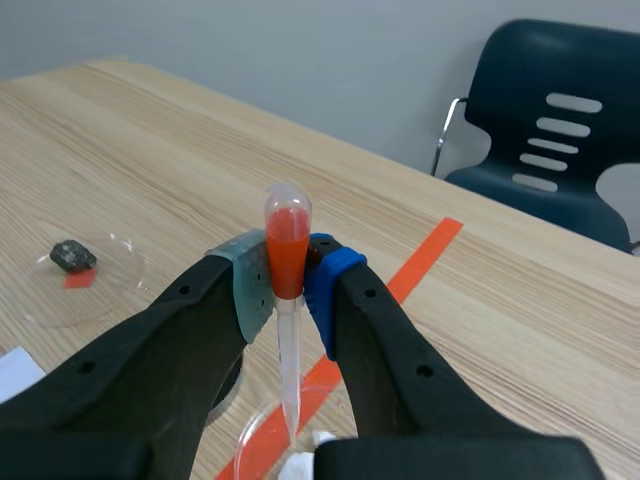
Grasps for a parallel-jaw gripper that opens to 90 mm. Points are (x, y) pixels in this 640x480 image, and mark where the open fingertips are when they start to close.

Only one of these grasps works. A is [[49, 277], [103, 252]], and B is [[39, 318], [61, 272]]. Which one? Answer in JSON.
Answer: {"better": "A", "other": "finger_hits_object"}

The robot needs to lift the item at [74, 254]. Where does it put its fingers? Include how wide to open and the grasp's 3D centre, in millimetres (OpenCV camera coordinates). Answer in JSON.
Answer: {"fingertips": [[32, 271], [117, 257]], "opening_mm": 62, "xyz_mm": [-199, 21, 308]}

